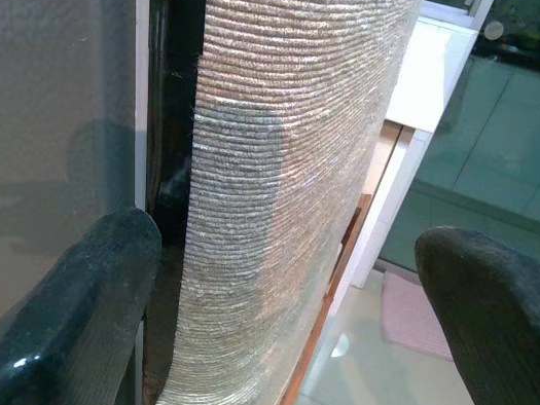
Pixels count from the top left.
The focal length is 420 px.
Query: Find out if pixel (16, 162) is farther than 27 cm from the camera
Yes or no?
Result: No
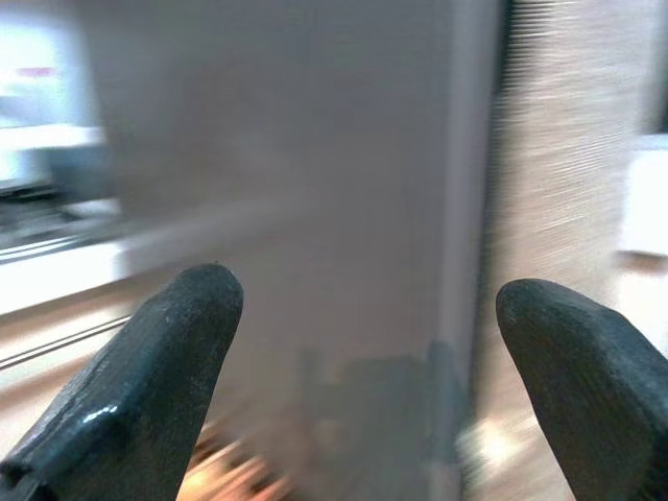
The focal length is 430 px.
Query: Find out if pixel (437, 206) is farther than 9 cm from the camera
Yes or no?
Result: Yes
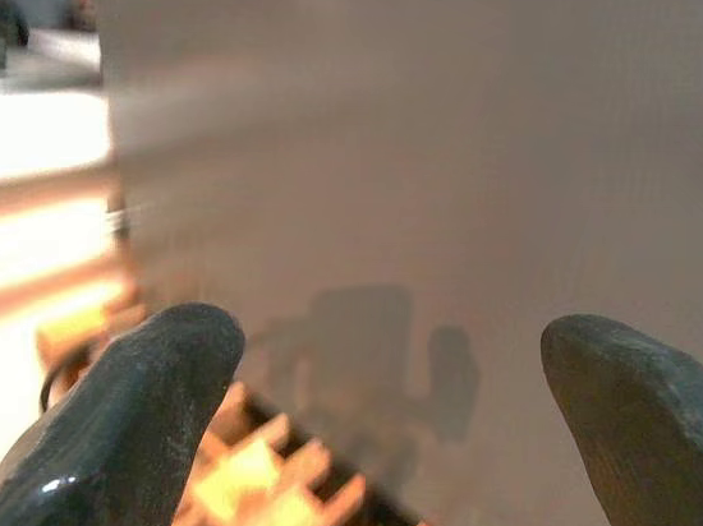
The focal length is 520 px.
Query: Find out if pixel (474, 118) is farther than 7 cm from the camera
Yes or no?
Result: Yes
